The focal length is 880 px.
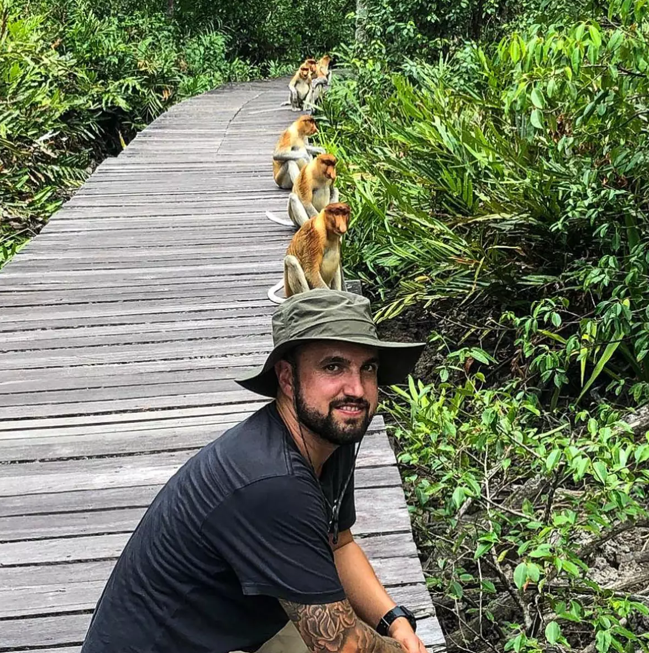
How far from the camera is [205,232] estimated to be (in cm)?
666

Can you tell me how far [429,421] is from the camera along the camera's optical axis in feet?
11.5

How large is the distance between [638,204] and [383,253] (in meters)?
1.94

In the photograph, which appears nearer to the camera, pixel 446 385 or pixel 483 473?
pixel 483 473

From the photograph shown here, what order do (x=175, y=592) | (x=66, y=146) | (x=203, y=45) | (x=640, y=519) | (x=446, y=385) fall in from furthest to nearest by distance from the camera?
1. (x=203, y=45)
2. (x=66, y=146)
3. (x=446, y=385)
4. (x=640, y=519)
5. (x=175, y=592)

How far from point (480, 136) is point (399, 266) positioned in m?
1.12

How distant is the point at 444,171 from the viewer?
6.25 m

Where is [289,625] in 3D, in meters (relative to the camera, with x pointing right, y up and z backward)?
(-0.08, -0.69, -2.06)

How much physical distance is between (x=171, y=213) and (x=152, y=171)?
5.45ft

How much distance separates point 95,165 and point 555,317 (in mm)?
8028

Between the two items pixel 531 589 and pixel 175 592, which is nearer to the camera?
pixel 175 592

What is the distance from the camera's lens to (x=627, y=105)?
3.63 meters

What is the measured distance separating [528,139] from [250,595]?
481 cm

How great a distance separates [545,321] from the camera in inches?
185

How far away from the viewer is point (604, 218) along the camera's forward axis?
502cm

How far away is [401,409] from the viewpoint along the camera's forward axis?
4.16 metres

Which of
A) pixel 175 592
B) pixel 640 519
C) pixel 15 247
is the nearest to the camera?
pixel 175 592

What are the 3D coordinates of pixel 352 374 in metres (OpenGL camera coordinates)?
(0.06, -0.10, -1.84)

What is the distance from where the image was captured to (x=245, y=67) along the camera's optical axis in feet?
58.9

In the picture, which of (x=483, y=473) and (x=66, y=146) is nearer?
(x=483, y=473)

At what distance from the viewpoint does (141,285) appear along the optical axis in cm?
551

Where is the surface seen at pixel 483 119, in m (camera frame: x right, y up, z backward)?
(1.29, 1.68, -7.11)

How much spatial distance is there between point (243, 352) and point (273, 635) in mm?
2538
